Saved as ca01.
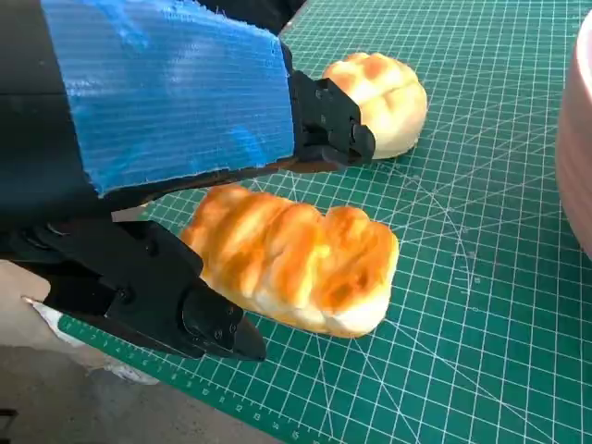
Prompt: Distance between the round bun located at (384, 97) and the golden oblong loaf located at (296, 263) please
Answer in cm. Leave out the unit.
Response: 12.4

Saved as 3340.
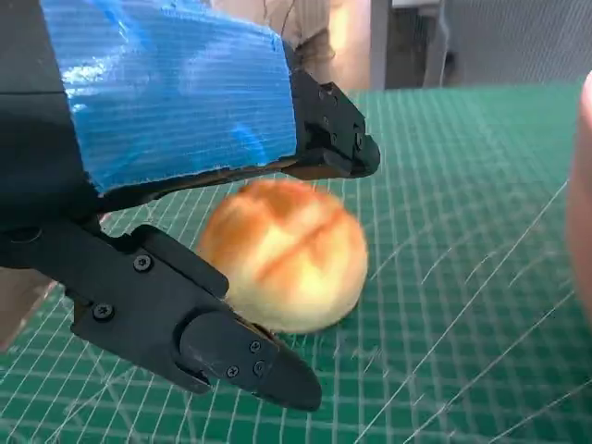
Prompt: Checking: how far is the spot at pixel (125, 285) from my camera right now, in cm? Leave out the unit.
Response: 7.6

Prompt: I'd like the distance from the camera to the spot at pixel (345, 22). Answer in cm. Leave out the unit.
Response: 283.3

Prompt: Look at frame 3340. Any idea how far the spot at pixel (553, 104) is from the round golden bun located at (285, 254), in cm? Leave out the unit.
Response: 29.3

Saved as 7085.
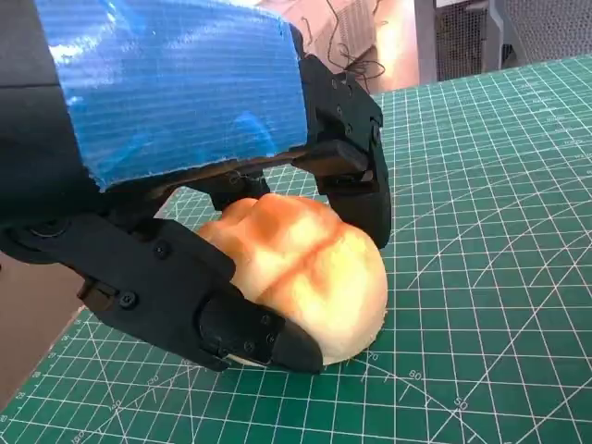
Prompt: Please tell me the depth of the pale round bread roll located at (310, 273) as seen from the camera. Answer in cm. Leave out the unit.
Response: 11.6

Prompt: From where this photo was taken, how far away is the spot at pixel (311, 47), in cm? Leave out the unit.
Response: 178.1

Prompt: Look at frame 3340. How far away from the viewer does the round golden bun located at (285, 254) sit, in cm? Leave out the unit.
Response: 14.3

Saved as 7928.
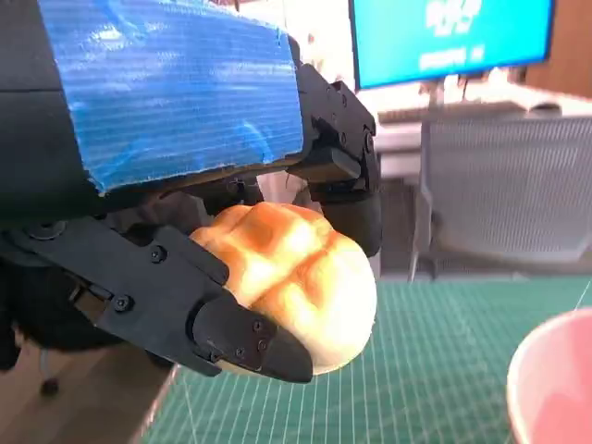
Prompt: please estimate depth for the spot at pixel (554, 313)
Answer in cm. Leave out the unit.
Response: 34.2

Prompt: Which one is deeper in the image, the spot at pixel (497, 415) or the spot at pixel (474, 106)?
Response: spot at pixel (474, 106)

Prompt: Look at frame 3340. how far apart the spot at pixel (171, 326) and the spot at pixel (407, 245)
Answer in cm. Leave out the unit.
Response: 14.6

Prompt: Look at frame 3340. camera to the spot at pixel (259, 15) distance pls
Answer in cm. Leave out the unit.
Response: 161.4

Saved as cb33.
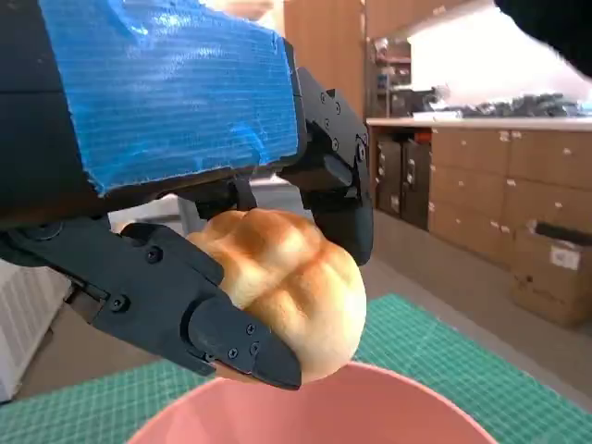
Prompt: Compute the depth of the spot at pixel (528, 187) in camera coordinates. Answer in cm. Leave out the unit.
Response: 190.6

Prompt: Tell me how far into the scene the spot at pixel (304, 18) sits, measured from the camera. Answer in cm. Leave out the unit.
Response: 360.3

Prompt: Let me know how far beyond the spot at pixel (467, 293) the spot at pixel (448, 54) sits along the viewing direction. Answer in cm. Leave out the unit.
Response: 94.0

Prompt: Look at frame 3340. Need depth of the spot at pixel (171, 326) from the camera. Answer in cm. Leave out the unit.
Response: 8.0

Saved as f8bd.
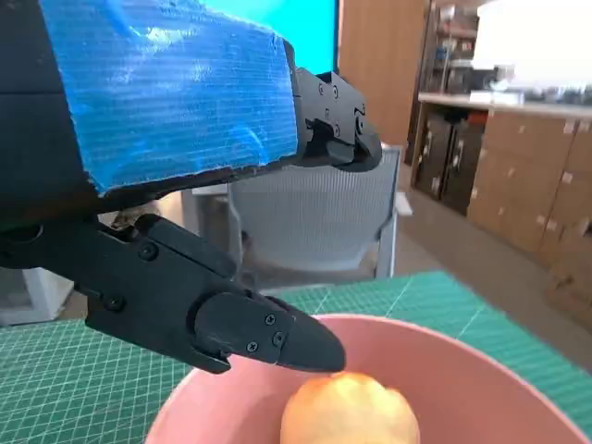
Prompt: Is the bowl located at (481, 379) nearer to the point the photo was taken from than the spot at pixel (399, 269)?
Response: Yep

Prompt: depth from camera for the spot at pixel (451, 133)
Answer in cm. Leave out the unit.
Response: 287.5

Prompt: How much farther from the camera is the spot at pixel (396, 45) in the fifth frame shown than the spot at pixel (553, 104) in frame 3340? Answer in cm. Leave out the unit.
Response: 310.8

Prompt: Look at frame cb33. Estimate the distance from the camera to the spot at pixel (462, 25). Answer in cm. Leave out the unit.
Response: 270.1

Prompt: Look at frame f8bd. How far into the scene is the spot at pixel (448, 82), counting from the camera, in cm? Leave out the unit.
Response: 317.6

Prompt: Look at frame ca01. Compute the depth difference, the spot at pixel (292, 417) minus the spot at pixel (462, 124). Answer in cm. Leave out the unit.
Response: -9.1

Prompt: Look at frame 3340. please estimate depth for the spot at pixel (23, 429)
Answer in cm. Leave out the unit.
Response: 13.9

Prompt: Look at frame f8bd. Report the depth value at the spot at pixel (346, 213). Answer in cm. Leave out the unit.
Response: 99.5

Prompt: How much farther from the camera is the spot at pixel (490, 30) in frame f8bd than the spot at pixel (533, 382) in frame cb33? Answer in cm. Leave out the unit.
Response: 256.3

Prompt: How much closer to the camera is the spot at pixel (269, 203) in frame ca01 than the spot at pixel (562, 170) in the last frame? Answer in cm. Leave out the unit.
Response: 172.6

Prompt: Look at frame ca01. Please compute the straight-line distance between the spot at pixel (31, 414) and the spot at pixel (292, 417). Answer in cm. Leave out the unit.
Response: 103.3

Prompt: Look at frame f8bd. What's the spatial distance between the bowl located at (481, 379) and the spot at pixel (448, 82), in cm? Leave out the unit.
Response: 348.3

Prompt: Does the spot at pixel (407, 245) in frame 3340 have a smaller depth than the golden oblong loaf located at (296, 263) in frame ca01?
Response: Nope

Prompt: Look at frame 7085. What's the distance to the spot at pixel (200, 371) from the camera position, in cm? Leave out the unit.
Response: 14.2

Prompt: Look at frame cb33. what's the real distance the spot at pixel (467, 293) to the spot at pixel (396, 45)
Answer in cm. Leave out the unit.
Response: 253.9

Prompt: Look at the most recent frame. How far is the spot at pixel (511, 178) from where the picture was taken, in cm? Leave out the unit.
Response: 224.4

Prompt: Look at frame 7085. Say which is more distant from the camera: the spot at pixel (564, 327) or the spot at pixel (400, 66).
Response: spot at pixel (400, 66)

